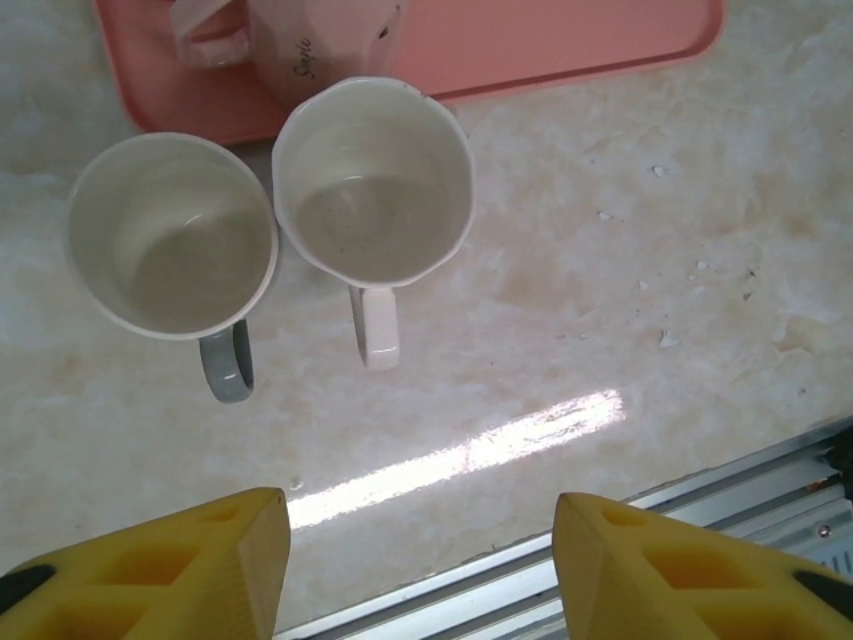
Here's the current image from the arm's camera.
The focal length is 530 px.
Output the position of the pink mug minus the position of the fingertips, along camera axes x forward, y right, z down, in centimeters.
13.2, -4.9, -15.7

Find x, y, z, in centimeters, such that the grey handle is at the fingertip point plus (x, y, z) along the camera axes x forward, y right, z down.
13.2, -8.5, -1.6

